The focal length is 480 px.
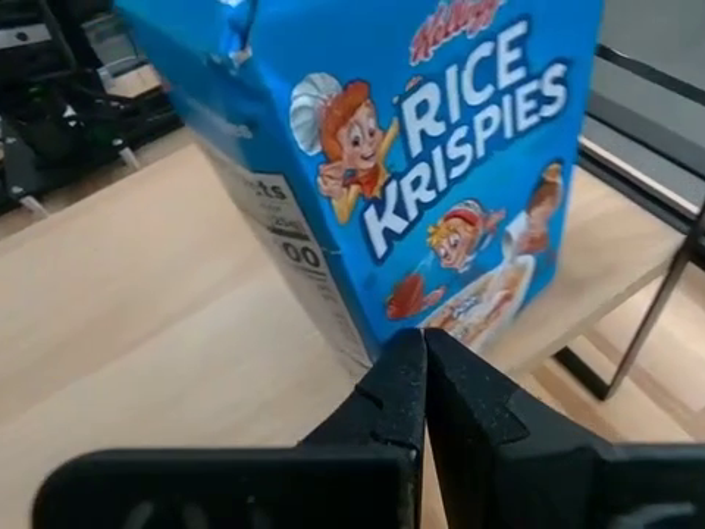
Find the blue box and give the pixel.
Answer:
[381,331]

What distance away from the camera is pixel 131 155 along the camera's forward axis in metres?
0.529

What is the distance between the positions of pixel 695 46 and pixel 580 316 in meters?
2.266

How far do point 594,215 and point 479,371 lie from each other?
0.401 ft

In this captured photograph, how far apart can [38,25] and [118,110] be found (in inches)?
8.94

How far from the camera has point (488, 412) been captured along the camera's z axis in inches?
2.59

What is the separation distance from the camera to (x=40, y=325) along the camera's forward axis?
0.670ft

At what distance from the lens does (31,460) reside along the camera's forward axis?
6.61 inches

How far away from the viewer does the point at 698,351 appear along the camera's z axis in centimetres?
27.7

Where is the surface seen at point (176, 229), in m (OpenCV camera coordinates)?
(-0.079, -0.016, 0.222)

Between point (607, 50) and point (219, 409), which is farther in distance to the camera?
point (607, 50)

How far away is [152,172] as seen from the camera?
0.253m

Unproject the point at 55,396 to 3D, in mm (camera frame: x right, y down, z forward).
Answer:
(-109, 48, 181)

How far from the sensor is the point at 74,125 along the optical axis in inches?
20.01

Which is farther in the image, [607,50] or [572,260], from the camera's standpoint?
[607,50]

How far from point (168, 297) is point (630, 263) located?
0.577 ft

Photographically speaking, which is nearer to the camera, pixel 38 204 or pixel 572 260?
pixel 572 260

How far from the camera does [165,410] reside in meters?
0.167
